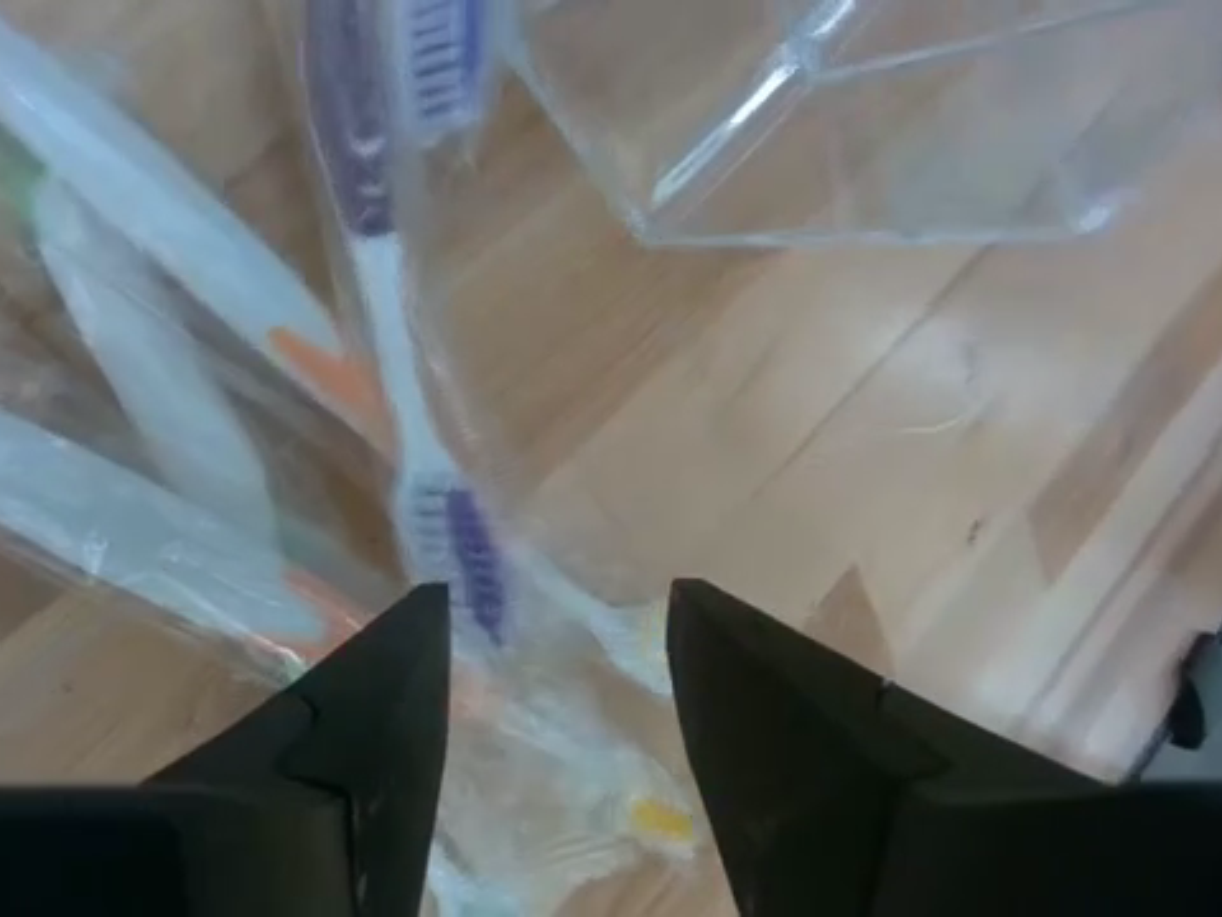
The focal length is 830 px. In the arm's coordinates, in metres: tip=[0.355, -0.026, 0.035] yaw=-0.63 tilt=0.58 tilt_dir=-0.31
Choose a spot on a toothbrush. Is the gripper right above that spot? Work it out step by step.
Toothbrush: at (62, 118)
Going straight down, the gripper lands at: (424, 540)
Offset right in the picture ≈ -0.052 m
Offset up in the picture ≈ 0.063 m
Picture right, in the arm's axes = (cos(yaw), sin(yaw)) = (cos(-0.63), sin(-0.63)) = (0.808, -0.589)
Picture up, in the arm's axes = (-sin(yaw), cos(yaw)) = (0.589, 0.808)
Move = offset right × picture right + offset up × picture up = -0.052 × (0.808, -0.589) + 0.063 × (0.589, 0.808) = (-0.005, 0.082) m
Goal = tip + move = (0.355, -0.026) + (-0.005, 0.082) = (0.350, 0.056) m
Length of the move = √((-0.005)² + 0.082²) = 0.082 m
Lined up (within 0.02 m)? 0.082 ≥ 0.02, so no
